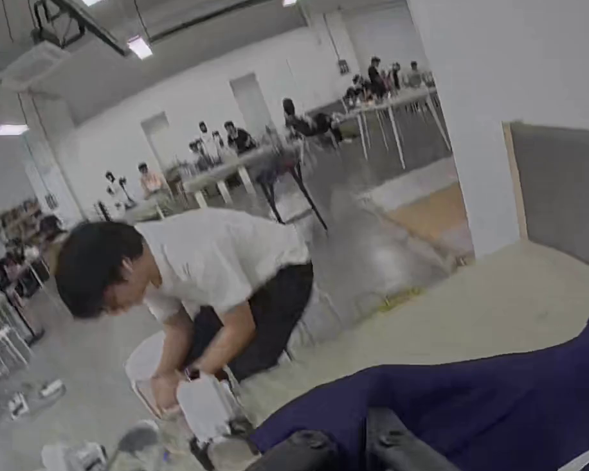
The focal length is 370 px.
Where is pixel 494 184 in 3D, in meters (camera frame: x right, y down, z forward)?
(0.741, -0.204, 1.221)

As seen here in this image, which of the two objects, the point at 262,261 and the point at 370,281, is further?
the point at 370,281

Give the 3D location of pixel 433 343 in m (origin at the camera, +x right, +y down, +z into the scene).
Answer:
(0.333, 0.262, 0.814)

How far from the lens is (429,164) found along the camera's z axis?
3.748 m

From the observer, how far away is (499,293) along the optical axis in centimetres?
86.1

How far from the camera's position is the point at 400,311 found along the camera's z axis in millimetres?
982

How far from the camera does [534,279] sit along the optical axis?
0.843 meters

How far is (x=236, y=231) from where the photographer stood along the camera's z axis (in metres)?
1.064

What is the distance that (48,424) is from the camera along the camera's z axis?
211.2 cm

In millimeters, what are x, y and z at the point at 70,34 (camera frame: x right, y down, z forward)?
(-3659, -3221, 4639)

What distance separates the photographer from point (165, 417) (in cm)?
94.4

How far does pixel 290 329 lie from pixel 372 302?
0.972 metres

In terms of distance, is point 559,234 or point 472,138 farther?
point 472,138

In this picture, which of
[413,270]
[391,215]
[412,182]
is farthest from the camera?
[412,182]

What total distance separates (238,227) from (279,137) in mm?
7064

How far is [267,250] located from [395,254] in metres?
1.427

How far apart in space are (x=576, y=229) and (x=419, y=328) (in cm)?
52.1

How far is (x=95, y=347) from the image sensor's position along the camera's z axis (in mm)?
3008

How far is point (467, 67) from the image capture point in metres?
1.089

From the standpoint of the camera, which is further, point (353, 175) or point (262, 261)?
point (353, 175)

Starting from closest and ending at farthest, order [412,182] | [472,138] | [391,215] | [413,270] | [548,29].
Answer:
1. [548,29]
2. [472,138]
3. [413,270]
4. [391,215]
5. [412,182]

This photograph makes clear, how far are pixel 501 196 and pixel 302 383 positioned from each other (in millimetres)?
977

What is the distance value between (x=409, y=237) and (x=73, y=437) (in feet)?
8.807
